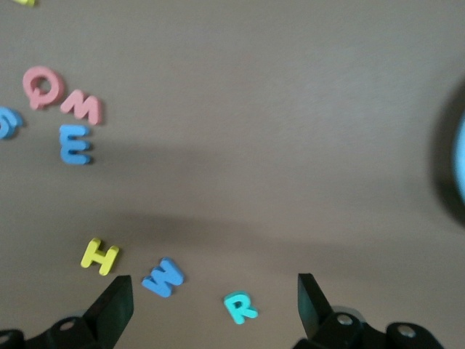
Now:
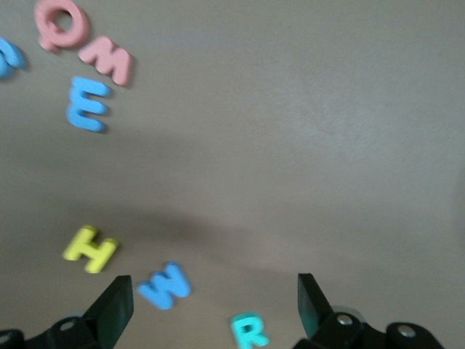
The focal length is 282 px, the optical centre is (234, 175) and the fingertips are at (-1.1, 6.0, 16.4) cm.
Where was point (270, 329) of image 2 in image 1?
[258, 303]
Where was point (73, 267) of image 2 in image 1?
[89, 272]
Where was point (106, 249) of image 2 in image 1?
[111, 255]
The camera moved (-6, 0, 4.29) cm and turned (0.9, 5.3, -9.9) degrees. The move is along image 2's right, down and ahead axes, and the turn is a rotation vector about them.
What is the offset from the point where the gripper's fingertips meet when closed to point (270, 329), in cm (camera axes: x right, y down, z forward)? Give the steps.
In image 1: (258, 303)
Lens distortion: small
Corrected for the turn = (258, 303) rotated by (-0.9, -5.3, 9.9) degrees = (209, 308)
Shift in x = 209 - 270 = -61 px
Pixels from centre = 209 - 234 = -25 px
Depth = (focal length · move right - pixels from centre · move ahead) / shift = (282 · (-6) - (-25) · 4.29) / (-61) = (-1692 - (-107.25)) / (-61) = -1584.75 / (-61) = 26.0 cm
Right of the camera = (x - centre x) · depth / focal length = (270 - 234) · 26.0 / 282 = 3.3 cm
Down from the camera = (y - centre y) · depth / focal length = (329 - 175) · 26.0 / 282 = 14.2 cm
From the fingertips = (right, down, depth) - fingertips = (3.3, 14.2, 26.0) - (-1.1, 6.0, 16.4) = (4.4, 8.2, 9.6) cm
Is that point where the fingertips would close? no
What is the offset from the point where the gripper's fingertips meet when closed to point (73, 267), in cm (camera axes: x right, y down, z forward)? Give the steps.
In image 1: (89, 272)
Lens distortion: small
Corrected for the turn = (89, 272) rotated by (-0.9, -5.3, 9.9) degrees = (37, 252)
Shift in x = 37 - 73 = -36 px
Pixels from centre = 37 - 234 = -197 px
Depth = (focal length · move right - pixels from centre · move ahead) / shift = (282 · (-6) - (-197) · 4.29) / (-36) = (-1692 - (-845.13)) / (-36) = -846.87 / (-36) = 23.5 cm
Right of the camera ≈ -13.6 cm
Down from the camera ≈ 7.7 cm
From the fingertips = (right, down, depth) - fingertips = (-13.6, 7.7, 23.5) - (-1.1, 6.0, 16.4) = (-12.5, 1.7, 7.1) cm
Is that point where the fingertips would close? no
